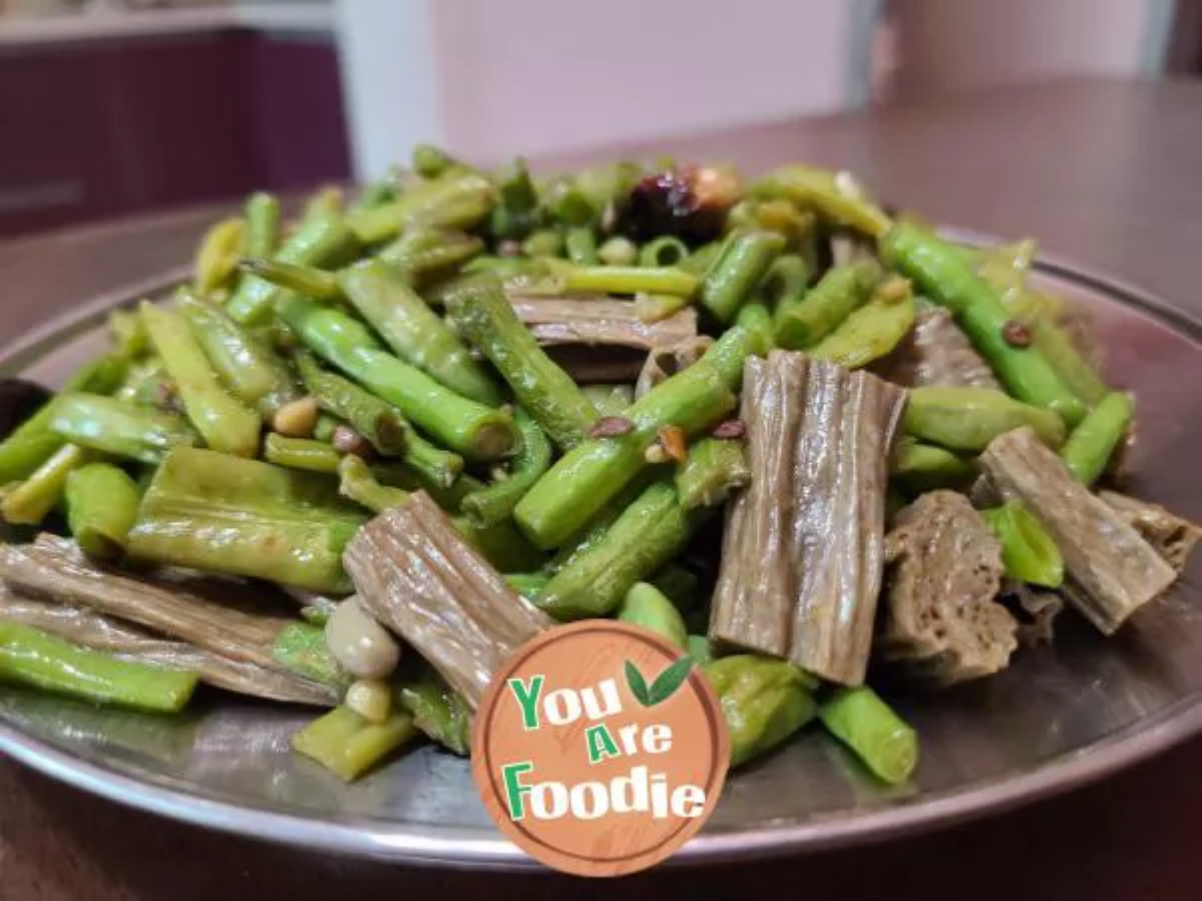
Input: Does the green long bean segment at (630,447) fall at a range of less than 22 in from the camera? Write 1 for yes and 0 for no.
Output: 1
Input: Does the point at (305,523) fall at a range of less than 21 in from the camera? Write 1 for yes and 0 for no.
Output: 1
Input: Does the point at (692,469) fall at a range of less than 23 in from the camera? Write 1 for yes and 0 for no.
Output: 1
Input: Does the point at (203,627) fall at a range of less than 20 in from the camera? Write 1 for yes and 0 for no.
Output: 1
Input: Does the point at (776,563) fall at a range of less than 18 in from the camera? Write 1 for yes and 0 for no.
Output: 1
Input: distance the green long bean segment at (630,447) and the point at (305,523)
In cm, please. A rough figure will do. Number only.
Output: 5
